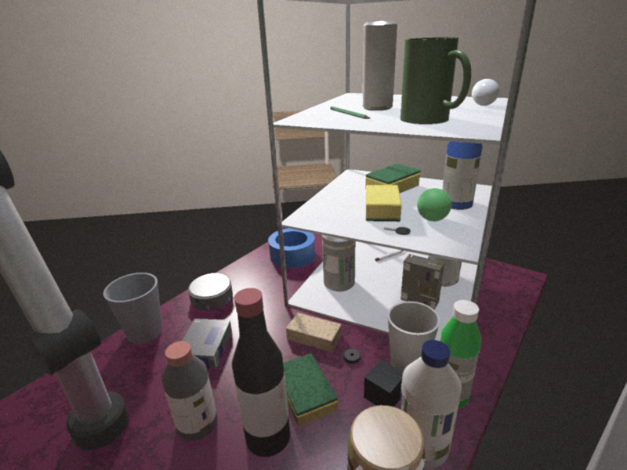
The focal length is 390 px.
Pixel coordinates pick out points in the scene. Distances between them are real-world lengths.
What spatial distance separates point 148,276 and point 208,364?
0.199m

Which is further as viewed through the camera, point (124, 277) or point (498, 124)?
point (124, 277)

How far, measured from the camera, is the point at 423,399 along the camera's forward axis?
0.434m

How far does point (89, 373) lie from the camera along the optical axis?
491 mm

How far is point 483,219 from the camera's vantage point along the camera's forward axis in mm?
677

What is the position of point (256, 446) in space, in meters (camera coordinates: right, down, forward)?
(-0.071, 0.265, 0.495)

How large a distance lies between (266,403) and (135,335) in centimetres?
33.9

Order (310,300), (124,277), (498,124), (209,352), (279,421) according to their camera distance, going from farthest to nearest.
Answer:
(310,300) → (124,277) → (209,352) → (498,124) → (279,421)

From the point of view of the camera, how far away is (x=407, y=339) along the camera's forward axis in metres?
0.552

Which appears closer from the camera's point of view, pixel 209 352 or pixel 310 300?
pixel 209 352

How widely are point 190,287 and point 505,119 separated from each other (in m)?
0.614

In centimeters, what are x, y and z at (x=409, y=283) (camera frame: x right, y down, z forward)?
(18.1, 9.2, 74.2)

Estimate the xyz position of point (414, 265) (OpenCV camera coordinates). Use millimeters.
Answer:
(185, 55, 718)

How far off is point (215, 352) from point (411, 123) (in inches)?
18.35

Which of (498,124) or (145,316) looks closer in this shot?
(498,124)

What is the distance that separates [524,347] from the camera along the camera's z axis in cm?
184.8

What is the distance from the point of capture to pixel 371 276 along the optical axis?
843 millimetres

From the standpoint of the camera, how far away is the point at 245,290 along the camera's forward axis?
0.431 m

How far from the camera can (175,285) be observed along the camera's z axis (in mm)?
2412

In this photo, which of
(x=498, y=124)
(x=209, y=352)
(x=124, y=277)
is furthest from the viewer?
(x=124, y=277)

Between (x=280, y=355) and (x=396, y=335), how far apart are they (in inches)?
7.30

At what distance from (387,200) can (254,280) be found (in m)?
0.348

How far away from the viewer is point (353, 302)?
0.767 m
